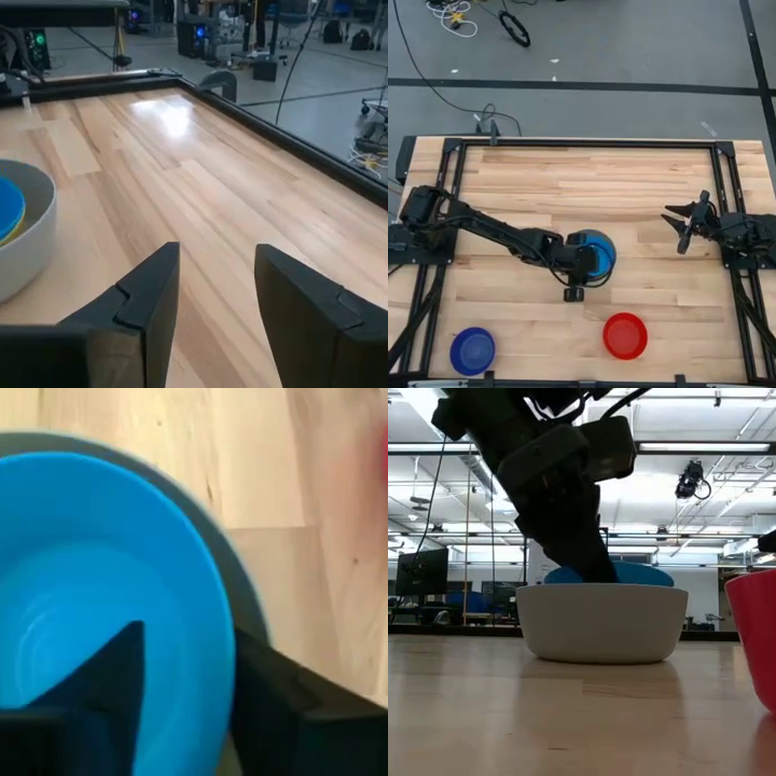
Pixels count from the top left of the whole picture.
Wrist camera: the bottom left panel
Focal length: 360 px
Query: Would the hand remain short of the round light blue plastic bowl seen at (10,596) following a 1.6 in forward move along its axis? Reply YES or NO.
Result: NO
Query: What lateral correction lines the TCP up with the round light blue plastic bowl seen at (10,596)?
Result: About 5.8 cm left, I think.
